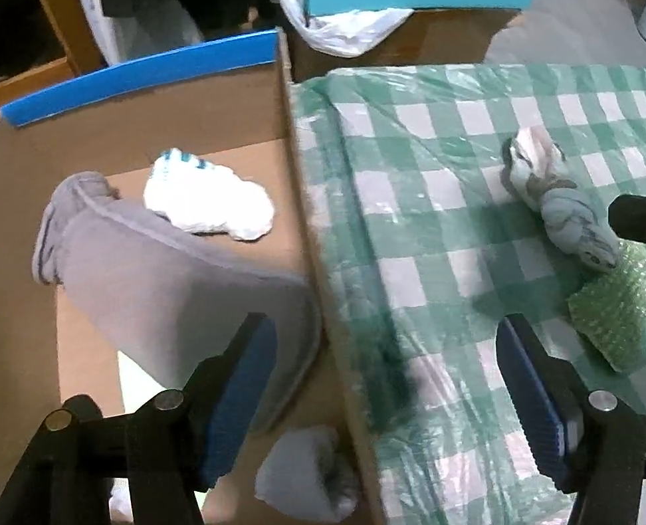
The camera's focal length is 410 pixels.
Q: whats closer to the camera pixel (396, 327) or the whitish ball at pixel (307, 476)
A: The whitish ball at pixel (307, 476).
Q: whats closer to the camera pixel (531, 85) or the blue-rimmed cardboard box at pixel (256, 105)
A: The blue-rimmed cardboard box at pixel (256, 105).
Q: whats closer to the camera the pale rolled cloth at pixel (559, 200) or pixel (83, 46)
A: The pale rolled cloth at pixel (559, 200).
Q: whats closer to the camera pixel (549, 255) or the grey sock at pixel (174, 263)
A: The grey sock at pixel (174, 263).
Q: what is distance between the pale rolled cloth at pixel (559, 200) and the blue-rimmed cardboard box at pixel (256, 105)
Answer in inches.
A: 9.5 inches.
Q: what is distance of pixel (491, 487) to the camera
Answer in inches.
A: 8.8 inches.
